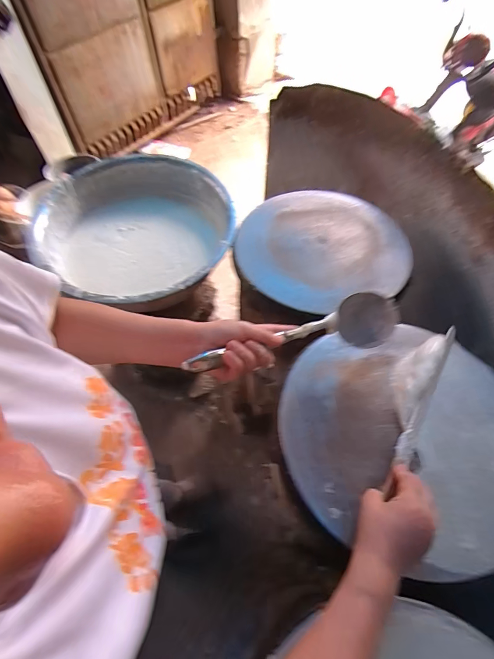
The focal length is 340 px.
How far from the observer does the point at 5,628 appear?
174mm

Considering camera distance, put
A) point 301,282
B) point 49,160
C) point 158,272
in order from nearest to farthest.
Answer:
point 301,282, point 158,272, point 49,160

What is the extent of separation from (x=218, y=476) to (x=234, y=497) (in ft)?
0.333

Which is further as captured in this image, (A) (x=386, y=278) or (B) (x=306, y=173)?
(B) (x=306, y=173)

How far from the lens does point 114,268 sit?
1022mm

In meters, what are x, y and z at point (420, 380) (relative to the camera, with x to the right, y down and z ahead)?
(0.267, 0.079, 0.519)

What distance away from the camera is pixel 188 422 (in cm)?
146.9

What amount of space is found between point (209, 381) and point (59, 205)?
86.3cm

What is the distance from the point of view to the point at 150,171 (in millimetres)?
1165

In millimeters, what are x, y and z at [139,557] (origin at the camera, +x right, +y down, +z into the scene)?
(-93, 198, 294)

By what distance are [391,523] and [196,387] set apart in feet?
3.875

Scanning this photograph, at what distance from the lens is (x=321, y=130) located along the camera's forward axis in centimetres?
99.7

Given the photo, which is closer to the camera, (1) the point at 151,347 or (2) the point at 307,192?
(1) the point at 151,347

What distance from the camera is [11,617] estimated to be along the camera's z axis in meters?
0.179

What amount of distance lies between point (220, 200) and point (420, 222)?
0.594 meters

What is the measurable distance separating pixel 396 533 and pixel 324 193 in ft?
2.476

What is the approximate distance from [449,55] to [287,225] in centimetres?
117.9

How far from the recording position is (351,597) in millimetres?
328

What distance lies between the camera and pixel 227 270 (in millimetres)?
1787

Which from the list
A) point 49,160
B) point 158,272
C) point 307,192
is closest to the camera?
point 307,192

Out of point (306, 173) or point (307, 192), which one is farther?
point (306, 173)

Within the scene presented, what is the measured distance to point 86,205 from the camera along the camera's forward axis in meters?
1.159

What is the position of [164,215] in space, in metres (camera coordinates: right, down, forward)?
(-0.285, -0.394, 1.168)
